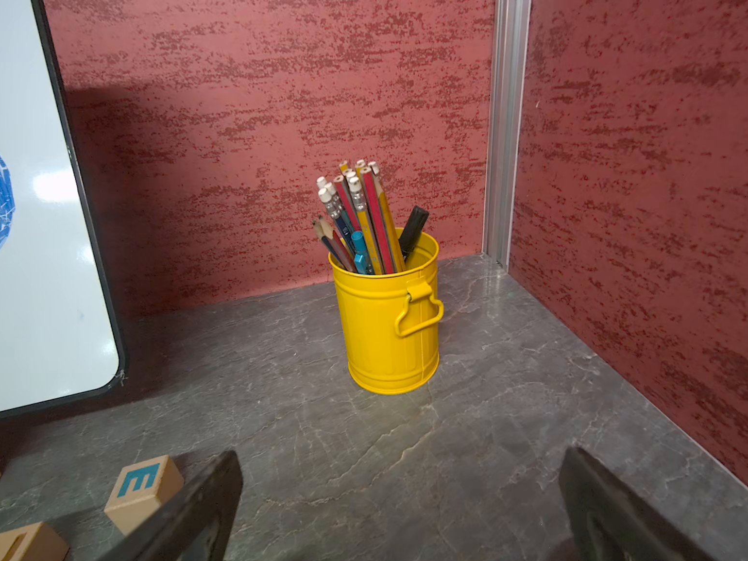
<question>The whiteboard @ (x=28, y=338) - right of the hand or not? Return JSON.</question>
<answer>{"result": false}</answer>
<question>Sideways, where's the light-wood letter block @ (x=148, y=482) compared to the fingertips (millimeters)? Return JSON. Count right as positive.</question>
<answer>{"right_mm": -161}</answer>
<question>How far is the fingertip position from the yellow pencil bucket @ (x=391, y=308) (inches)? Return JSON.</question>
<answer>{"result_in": 6.3}</answer>
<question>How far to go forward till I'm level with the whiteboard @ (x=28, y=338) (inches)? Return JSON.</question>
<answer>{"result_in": 5.2}</answer>
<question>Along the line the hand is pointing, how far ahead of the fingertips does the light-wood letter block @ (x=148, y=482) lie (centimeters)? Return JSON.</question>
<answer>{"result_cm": 7.1}</answer>
